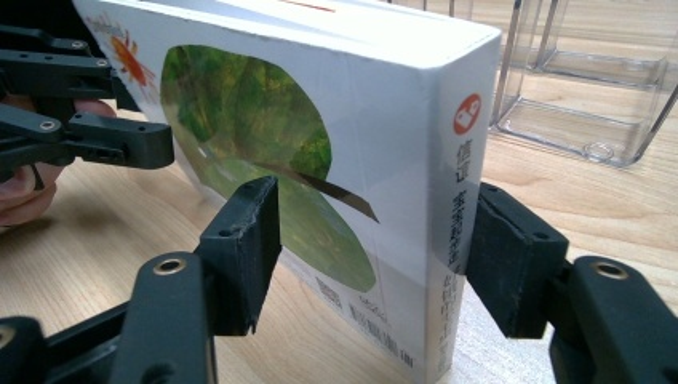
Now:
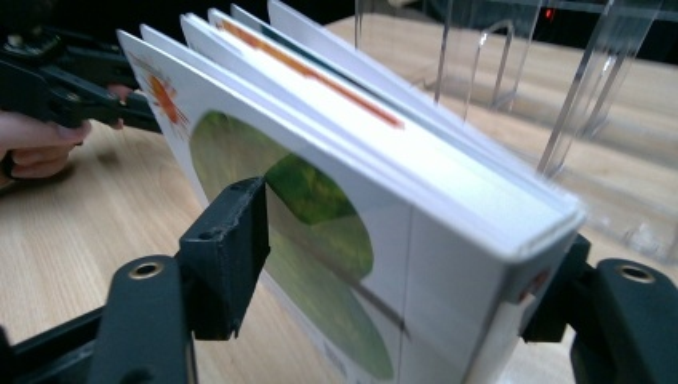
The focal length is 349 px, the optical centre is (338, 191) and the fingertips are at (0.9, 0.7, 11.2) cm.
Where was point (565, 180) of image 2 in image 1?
[523, 110]
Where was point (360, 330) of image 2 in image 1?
[339, 240]
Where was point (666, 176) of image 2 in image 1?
[614, 94]
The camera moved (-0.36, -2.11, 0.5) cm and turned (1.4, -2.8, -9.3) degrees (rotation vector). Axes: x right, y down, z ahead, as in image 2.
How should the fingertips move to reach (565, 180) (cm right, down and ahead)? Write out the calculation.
Same point in image 1: (523, 110)
Lens distortion: small
Without the rotation = (523, 110) rotated by (-1.4, 2.8, 9.3) degrees = (555, 150)
Disparity in y = 150 - 180 = -30 px
Pixels from centre = 150 - 191 = -41 px
Depth = (focal length * move down - pixels from centre * move ahead) / disparity = (349 * (-2.11) - (-41) * 0.5) / (-30) = (-736.39 - (-20.5)) / (-30) = -715.89 / (-30) = 23.9 cm
Right of the camera ~ 15.7 cm
Down from the camera ~ -0.8 cm
Offset = (right, down, depth) - fingertips = (15.7, -0.8, 23.9) - (0.9, 0.7, 11.2) = (14.8, -1.5, 12.7) cm
Would closing now pinch that exact spot? no
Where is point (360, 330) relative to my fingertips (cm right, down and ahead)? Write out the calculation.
Same point in image 1: (339, 240)
Lens distortion: small
Without the rotation = (339, 240) rotated by (-1.4, 2.8, 9.3) degrees = (347, 250)
Disparity in y = 250 - 330 = -80 px
Pixels from centre = 250 - 191 = 59 px
Depth = (focal length * move down - pixels from centre * move ahead) / disparity = (349 * (-2.11) - 59 * 0.5) / (-80) = (-736.39 - 29.5) / (-80) = -765.89 / (-80) = 9.6 cm
Right of the camera = (x - centre x) * depth / focal length = (360 - 338) * 9.6 / 349 = 0.6 cm
Down from the camera = (y - centre y) * depth / focal length = (330 - 191) * 9.6 / 349 = 3.8 cm
Offset = (right, down, depth) - fingertips = (0.6, 3.8, 9.6) - (0.9, 0.7, 11.2) = (-0.3, 3.1, -1.6) cm
Would closing now pinch that exact spot? no
